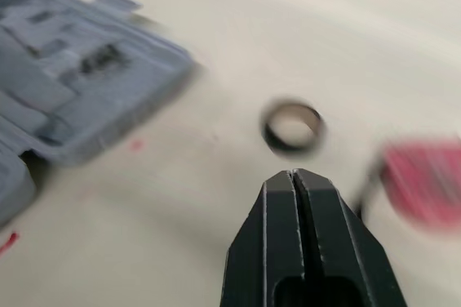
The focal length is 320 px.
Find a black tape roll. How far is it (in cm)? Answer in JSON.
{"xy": [298, 110], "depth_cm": 23.7}
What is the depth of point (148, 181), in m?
0.189
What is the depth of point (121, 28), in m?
0.265
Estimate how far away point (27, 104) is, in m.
0.212
